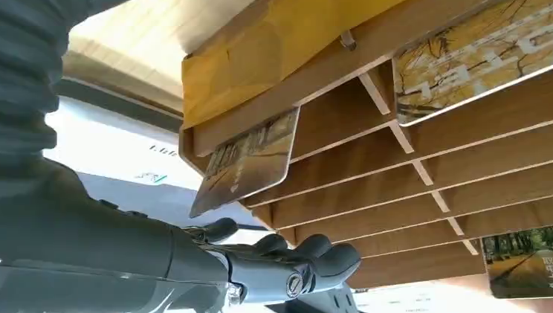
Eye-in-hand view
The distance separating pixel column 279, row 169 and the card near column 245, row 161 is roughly 2.5 cm.
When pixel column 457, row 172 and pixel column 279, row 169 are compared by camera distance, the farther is pixel column 457, row 172.
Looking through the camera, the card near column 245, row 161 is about 13.4 cm away.
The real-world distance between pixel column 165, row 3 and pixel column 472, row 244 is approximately 21.6 cm.
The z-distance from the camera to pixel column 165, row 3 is 16.4 cm.
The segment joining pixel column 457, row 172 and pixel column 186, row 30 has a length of 16.0 cm.
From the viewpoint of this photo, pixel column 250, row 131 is 14.8 cm away.
